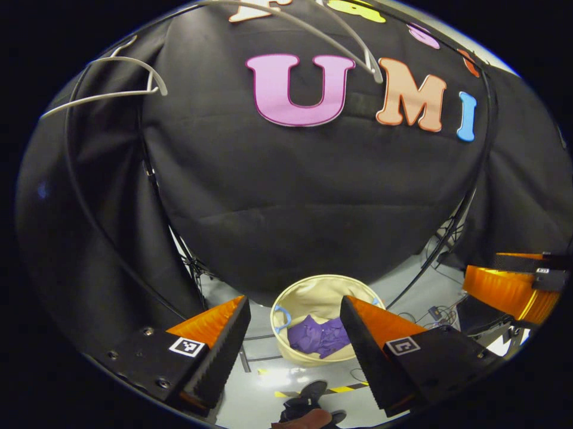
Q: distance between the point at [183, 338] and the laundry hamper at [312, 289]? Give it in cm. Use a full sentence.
The real-world distance between the point at [183, 338] and the laundry hamper at [312, 289] is approximately 59.1cm.

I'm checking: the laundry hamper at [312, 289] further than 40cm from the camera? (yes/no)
yes

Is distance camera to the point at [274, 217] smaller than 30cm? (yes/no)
no

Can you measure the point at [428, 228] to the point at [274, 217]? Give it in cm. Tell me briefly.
The point at [428, 228] and the point at [274, 217] are 68.8cm apart.

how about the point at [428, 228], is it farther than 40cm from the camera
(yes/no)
yes

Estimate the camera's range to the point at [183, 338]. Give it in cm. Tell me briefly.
The point at [183, 338] sits 6.4cm from the camera.

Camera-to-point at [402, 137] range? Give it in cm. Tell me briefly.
The point at [402, 137] is at a depth of 46.0cm.

